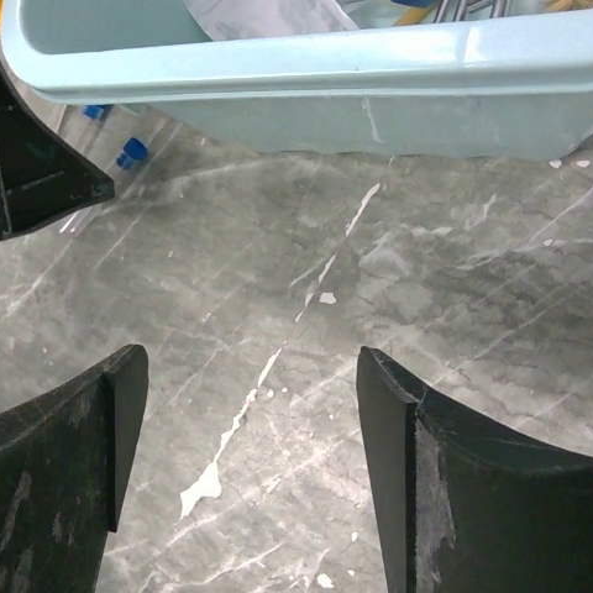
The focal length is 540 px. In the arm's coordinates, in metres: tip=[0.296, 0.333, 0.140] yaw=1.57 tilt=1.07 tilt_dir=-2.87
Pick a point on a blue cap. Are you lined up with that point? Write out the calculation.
Blue cap: pixel (132, 155)
Going straight down, the gripper lands at: (378, 363)
Gap right in the picture ≈ -0.150 m
Gap up in the picture ≈ 0.131 m
Picture right, in the arm's axes = (cos(yaw), sin(yaw)) = (cos(1.57), sin(1.57)) = (0.001, 1.000)
Picture up, in the arm's axes = (-sin(yaw), cos(yaw)) = (-1.000, 0.001)
Move = gap right × picture right + gap up × picture up = -0.150 × (0.001, 1.000) + 0.131 × (-1.000, 0.001) = (-0.131, -0.150) m
Target = tip + move = (0.296, 0.333) + (-0.131, -0.150) = (0.165, 0.183) m
Length of the move = √((-0.131)² + (-0.150)²) = 0.199 m
Lined up (within 0.02 m)? 0.199 ≥ 0.02, so no
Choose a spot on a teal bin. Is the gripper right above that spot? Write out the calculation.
Teal bin: pixel (492, 87)
Going straight down, the gripper lands at: (378, 363)
Gap right in the picture ≈ 0.066 m
Gap up in the picture ≈ 0.059 m
Picture right, in the arm's axes = (cos(yaw), sin(yaw)) = (cos(1.57), sin(1.57)) = (0.001, 1.000)
Picture up, in the arm's axes = (-sin(yaw), cos(yaw)) = (-1.000, 0.001)
Move = gap right × picture right + gap up × picture up = 0.066 × (0.001, 1.000) + 0.059 × (-1.000, 0.001) = (-0.059, 0.066) m
Target = tip + move = (0.296, 0.333) + (-0.059, 0.066) = (0.237, 0.399) m
Length of the move = √((-0.059)² + 0.066²) = 0.089 m
Lined up (within 0.02 m)? 0.089 ≥ 0.02, so no
